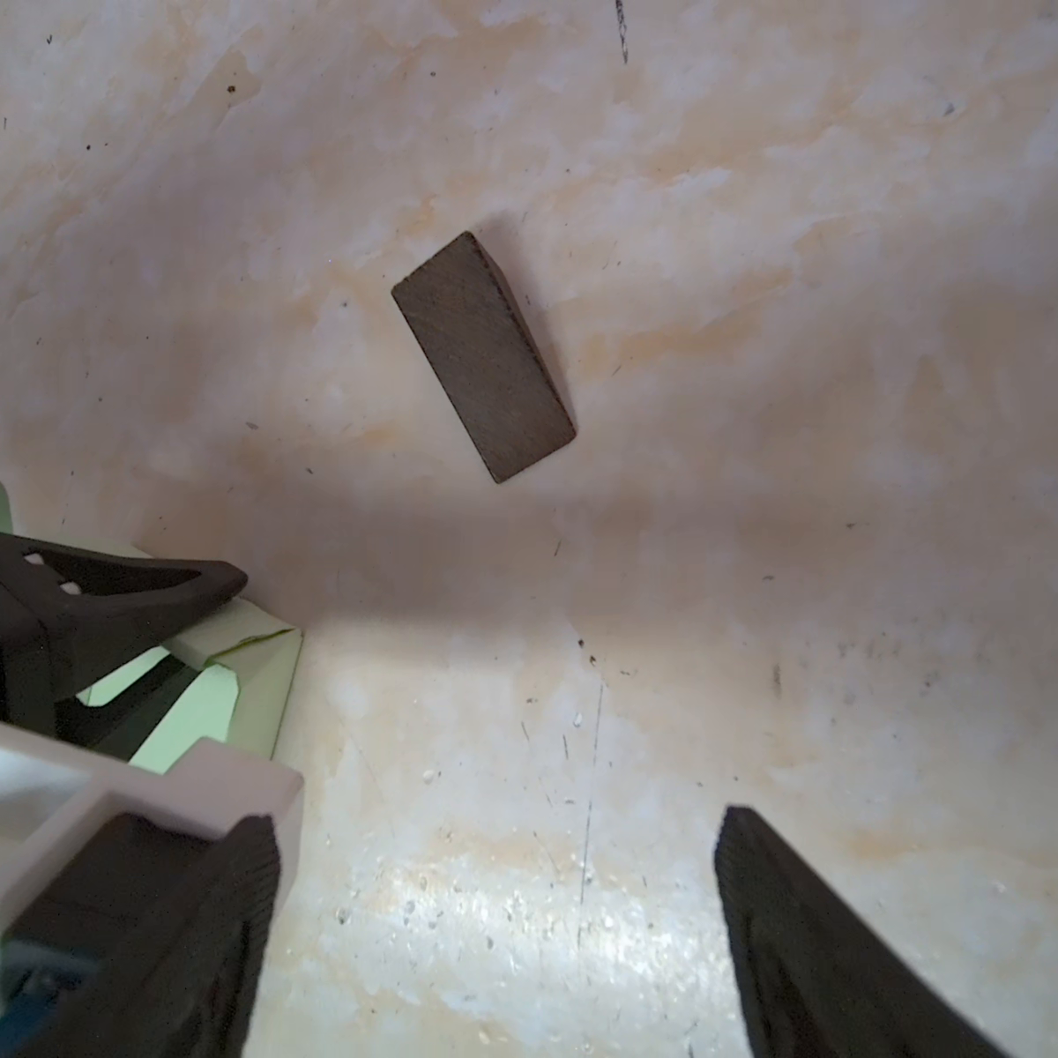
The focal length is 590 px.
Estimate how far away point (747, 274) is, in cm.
16.4
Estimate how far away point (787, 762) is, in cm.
15.2
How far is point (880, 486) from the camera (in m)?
0.15
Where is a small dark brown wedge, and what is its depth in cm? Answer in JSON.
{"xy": [485, 358], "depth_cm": 17.8}
